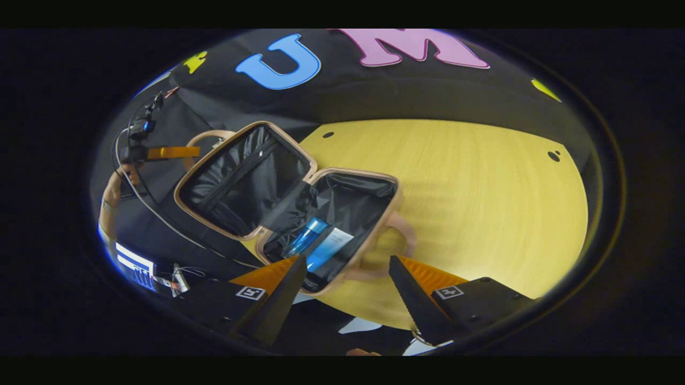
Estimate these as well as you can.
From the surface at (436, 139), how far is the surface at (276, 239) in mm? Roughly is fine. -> 574
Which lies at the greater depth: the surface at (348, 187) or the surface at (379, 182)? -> surface at (348, 187)
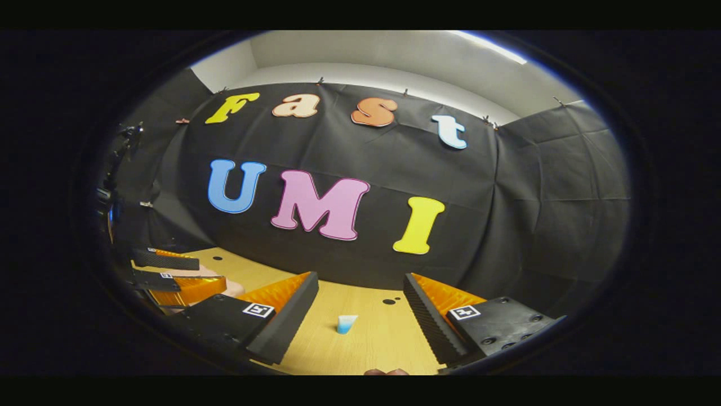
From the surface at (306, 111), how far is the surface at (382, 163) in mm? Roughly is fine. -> 482
